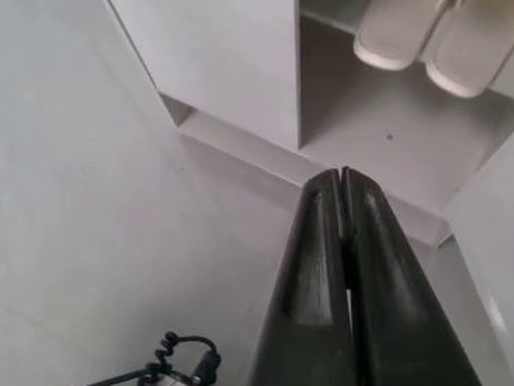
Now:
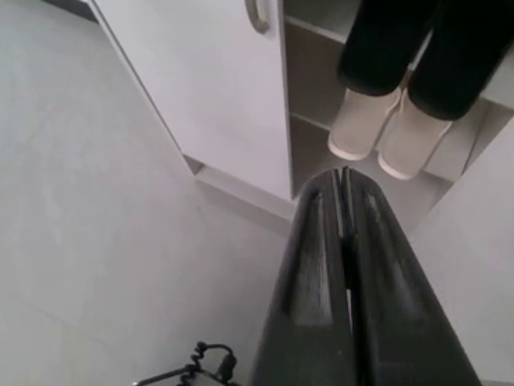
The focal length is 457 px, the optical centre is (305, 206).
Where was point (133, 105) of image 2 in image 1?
[106, 45]
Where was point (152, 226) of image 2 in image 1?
[122, 189]
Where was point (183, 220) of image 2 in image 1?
[161, 183]
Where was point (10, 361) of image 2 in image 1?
out of view
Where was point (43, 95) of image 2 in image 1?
out of view
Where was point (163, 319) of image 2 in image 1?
[131, 306]
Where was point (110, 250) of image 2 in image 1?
[68, 218]
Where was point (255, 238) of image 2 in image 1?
[251, 206]
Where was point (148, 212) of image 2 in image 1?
[118, 172]
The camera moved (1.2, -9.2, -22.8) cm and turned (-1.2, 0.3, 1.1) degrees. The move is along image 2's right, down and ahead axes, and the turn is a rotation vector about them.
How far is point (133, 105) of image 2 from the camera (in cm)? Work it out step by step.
Same point in image 1: (106, 45)
Lens distortion: small
With the camera's turn undone = (106, 45) rotated by (1.2, -0.3, -1.1) degrees = (98, 38)
Disparity in y = 38 − 105 = -67 px
Pixels from centre = 38 − 206 = -168 px
Depth = (focal length × move down − pixels from centre × move ahead) ÷ disparity = (457 × (-9.2) − (-168) × (-22.8)) ÷ (-67) = (-4204.4 − 3830.4) ÷ (-67) = -8034.8 ÷ (-67) = 119.9 cm
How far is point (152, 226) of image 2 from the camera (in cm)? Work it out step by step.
Same point in image 1: (122, 189)
Lens distortion: small
With the camera's turn undone = (122, 189) rotated by (1.2, -0.3, -1.1) degrees = (119, 183)
Disparity in y = 183 − 226 = -43 px
Pixels from centre = 183 − 206 = -23 px
Depth = (focal length × move down − pixels from centre × move ahead) ÷ disparity = (457 × (-9.2) − (-23) × (-22.8)) ÷ (-43) = (-4204.4 − 524.4) ÷ (-43) = -4728.8 ÷ (-43) = 110.0 cm
